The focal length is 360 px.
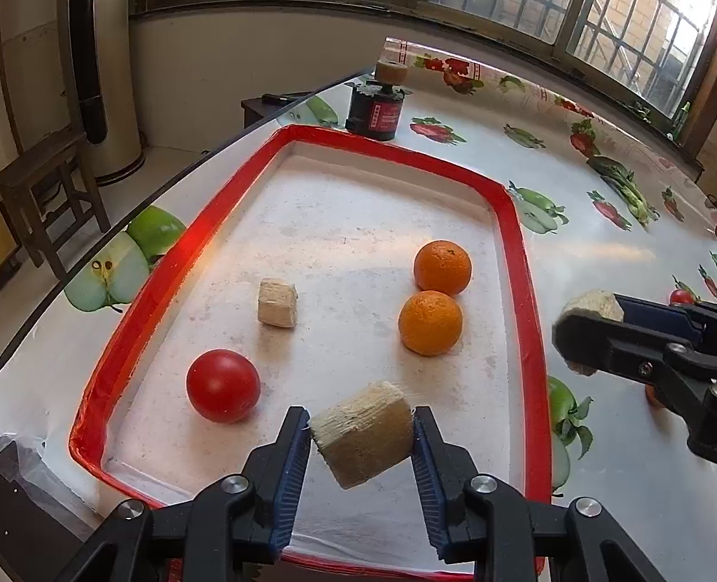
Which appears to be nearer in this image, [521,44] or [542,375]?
[542,375]

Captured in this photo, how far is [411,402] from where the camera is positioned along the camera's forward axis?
0.17m

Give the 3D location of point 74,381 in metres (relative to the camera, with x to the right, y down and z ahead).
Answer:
(-0.146, 0.042, 0.136)

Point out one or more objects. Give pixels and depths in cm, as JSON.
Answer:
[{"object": "red-rimmed white tray", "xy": [521, 270], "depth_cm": 22.6}, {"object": "black-and-red jar", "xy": [374, 111], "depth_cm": 34.8}, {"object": "beige chunk", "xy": [278, 304], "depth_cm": 17.1}, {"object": "red tomato", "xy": [223, 386], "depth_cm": 13.2}]

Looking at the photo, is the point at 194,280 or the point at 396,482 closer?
the point at 396,482

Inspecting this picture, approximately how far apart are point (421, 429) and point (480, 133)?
0.48 meters

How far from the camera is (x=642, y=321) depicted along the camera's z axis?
12.0cm

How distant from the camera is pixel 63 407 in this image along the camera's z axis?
0.13m

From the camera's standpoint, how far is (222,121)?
1583 mm

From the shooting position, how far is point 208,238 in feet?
0.67

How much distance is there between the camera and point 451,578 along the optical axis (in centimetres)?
9.3

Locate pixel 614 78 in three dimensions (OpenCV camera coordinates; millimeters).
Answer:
(1094, -959, 1036)

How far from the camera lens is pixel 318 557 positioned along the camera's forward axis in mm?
115

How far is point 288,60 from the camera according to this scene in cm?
128.6

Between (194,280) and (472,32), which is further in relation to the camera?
(472,32)

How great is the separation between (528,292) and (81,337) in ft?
0.87

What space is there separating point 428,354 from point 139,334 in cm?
14.8

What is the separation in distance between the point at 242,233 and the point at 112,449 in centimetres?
15.8
